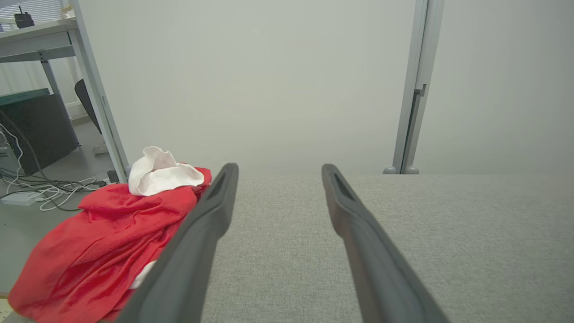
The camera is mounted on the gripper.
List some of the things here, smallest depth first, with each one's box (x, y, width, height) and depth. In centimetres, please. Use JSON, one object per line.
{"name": "red cloth", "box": [9, 168, 202, 155], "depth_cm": 21.5}
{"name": "white cloth", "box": [128, 146, 76, 50], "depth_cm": 28.9}
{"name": "white partition panel", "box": [413, 0, 161, 174], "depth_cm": 61.0}
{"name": "white partition panel", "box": [79, 0, 336, 175], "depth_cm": 67.1}
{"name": "white cable", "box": [21, 178, 78, 33], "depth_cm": 115.1}

